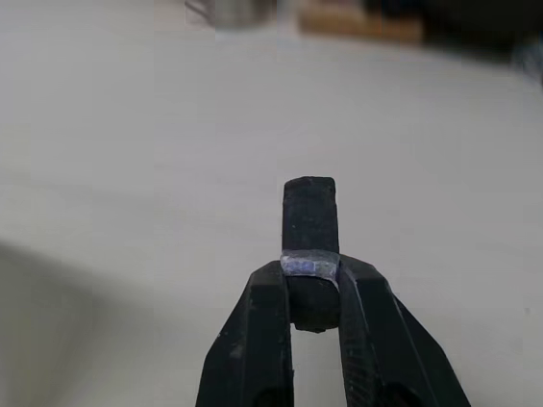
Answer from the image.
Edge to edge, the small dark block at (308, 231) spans 0.014 m.
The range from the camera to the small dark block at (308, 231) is 0.098 m.
